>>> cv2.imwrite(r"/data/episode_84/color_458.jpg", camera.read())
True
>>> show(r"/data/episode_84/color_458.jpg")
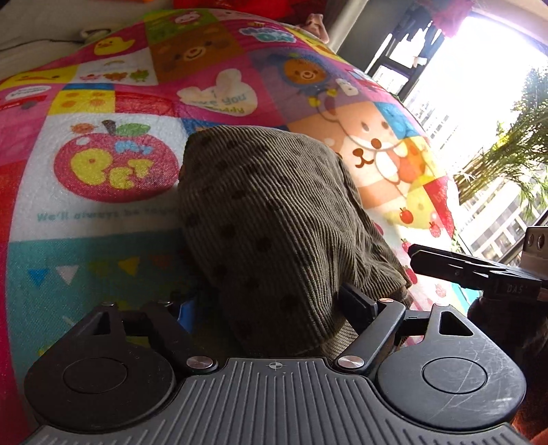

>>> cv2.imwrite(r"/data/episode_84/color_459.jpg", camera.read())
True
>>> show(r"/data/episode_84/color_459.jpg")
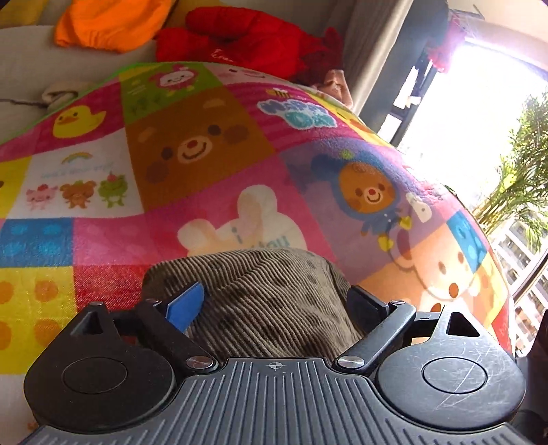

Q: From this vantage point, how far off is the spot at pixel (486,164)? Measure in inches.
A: Estimated at 61.8 inches.
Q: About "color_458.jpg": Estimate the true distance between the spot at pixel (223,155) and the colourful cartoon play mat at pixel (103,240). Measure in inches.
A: Roughly 4.0 inches.
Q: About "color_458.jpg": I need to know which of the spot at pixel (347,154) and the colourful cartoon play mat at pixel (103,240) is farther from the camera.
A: Probably the spot at pixel (347,154).
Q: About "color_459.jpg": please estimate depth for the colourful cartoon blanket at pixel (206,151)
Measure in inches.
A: 13.1 inches or so.
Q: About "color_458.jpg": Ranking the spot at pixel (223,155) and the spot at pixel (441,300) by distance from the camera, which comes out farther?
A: The spot at pixel (441,300) lies farther out.
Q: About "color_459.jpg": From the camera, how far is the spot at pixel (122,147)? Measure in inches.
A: I'd estimate 13.4 inches.
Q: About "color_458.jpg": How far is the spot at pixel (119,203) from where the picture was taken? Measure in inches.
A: It's roughly 7.0 inches from the lens.
